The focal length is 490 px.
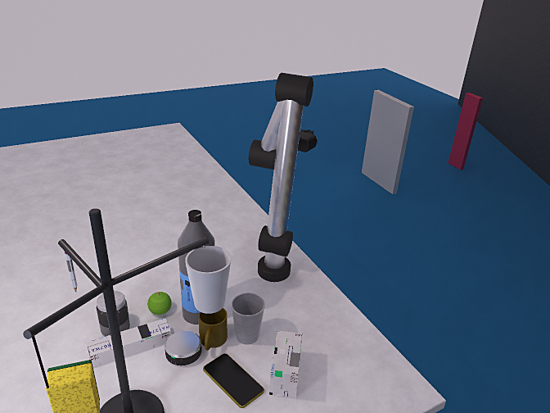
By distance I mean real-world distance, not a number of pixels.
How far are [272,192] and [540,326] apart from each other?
199.7 cm

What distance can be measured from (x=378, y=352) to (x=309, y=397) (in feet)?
0.74

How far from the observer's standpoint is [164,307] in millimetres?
1259

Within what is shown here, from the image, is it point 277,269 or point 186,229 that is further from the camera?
point 277,269

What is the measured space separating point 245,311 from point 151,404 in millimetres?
309

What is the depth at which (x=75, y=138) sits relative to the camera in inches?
86.49

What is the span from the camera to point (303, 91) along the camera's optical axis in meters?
1.21

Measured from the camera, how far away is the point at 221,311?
3.983 feet

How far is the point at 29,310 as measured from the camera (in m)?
1.28

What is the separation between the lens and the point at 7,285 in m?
1.36

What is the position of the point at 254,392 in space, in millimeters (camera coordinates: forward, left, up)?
(1078, 44, -412)

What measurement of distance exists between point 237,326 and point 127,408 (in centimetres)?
30.5

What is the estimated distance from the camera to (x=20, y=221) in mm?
1622

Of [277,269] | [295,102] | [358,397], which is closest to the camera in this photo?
[358,397]

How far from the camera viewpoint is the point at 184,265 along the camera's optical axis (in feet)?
3.84

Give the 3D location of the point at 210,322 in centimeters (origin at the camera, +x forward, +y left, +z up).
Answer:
(123.8, 16.3, -29.4)

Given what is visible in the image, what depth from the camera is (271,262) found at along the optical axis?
1402 millimetres

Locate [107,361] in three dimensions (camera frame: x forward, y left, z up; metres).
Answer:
(1.143, 0.388, -0.360)

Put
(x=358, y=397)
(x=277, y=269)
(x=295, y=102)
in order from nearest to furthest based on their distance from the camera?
(x=358, y=397) → (x=295, y=102) → (x=277, y=269)

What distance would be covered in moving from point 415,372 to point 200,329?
52.7 centimetres

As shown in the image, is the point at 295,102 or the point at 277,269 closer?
the point at 295,102

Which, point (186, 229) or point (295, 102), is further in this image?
point (295, 102)

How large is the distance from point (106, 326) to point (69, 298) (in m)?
0.20
